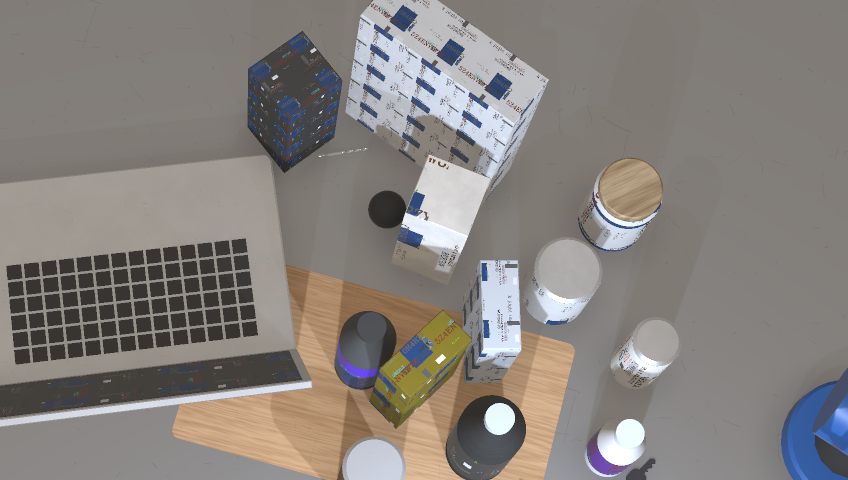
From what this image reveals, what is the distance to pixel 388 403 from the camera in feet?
6.828

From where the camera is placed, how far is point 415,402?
2.073 meters

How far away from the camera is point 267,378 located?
1980 millimetres

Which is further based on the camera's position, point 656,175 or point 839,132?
point 839,132

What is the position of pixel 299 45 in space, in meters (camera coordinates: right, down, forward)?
(-0.131, -0.204, 2.060)

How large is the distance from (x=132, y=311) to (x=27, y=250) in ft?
0.441

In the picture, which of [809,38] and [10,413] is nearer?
[10,413]

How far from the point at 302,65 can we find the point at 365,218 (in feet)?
0.763

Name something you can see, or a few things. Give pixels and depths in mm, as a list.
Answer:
- box (439, 219): 2009 mm
- can (561, 280): 2100 mm

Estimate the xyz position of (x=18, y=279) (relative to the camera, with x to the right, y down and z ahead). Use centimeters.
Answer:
(-44.3, 4.3, 214.6)

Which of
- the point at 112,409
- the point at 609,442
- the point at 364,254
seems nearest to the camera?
the point at 112,409

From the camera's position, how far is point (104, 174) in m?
2.187

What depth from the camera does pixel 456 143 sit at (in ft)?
6.874

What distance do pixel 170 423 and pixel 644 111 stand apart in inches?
25.68

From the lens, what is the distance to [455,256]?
6.845ft

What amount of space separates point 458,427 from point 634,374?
0.221 m

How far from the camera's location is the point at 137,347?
2137mm

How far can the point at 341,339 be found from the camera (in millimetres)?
2041
